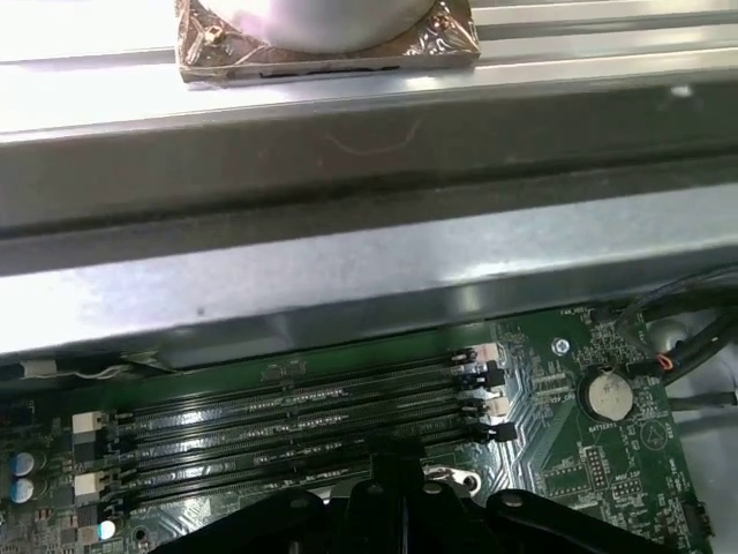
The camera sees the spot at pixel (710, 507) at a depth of 21 centimeters.
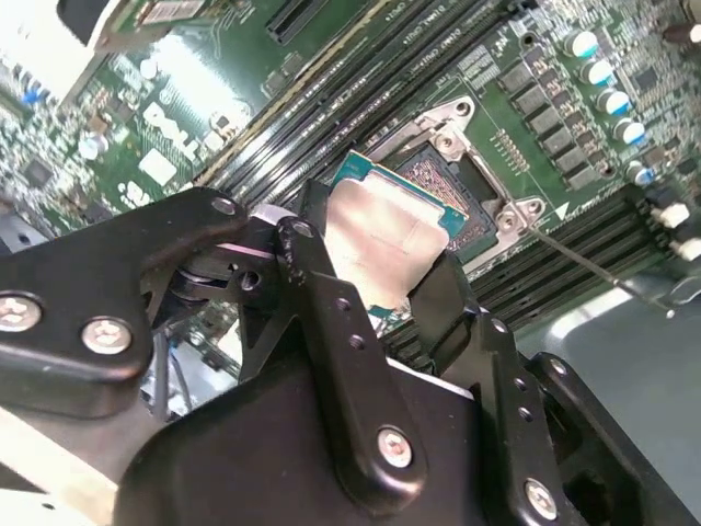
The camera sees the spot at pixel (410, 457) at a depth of 6 centimeters.
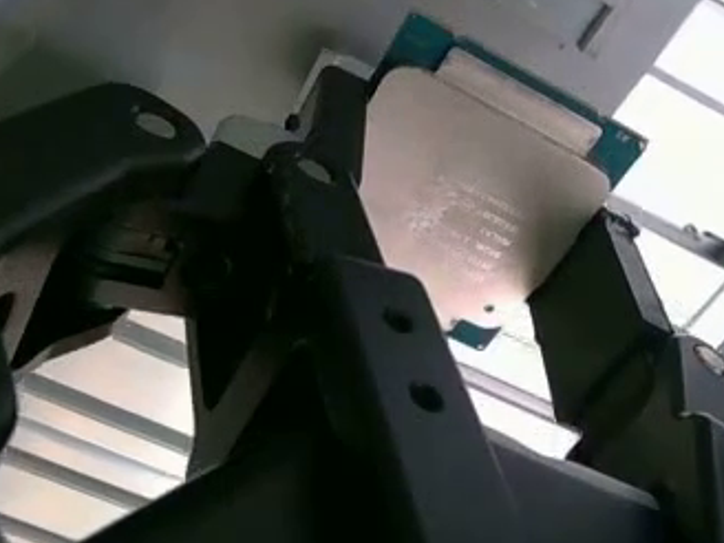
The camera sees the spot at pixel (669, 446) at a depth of 10 centimeters.
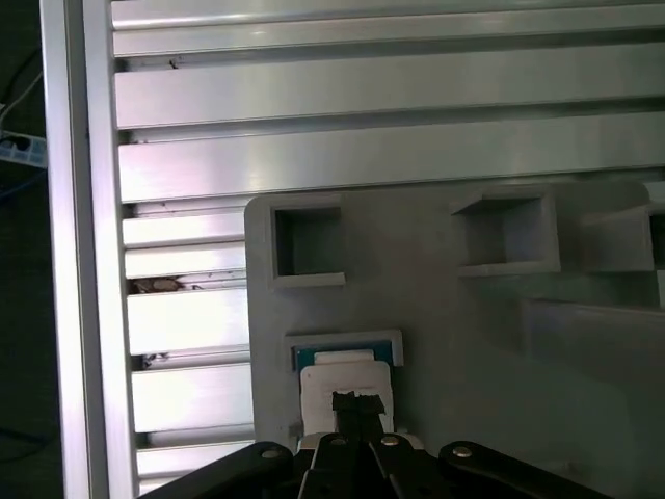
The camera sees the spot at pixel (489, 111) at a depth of 23 centimeters.
